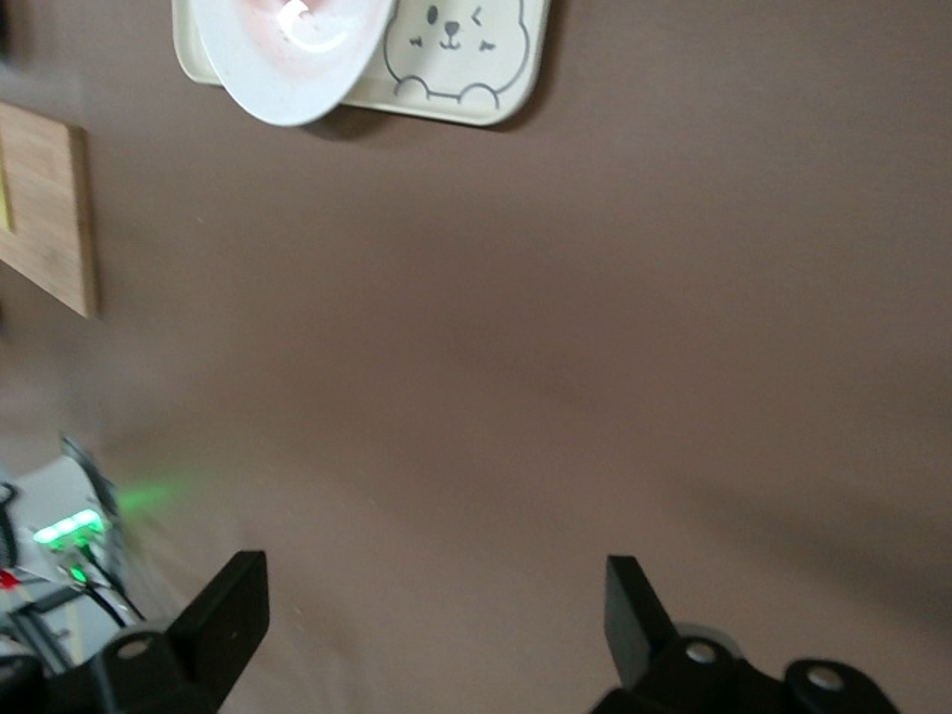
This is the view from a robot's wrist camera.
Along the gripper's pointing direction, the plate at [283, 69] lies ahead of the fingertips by 0.298 m.
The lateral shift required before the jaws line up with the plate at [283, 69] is 0.134 m left.
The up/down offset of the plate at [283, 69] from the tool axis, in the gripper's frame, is 0.246 m up.
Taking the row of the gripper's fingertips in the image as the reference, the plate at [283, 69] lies above it.
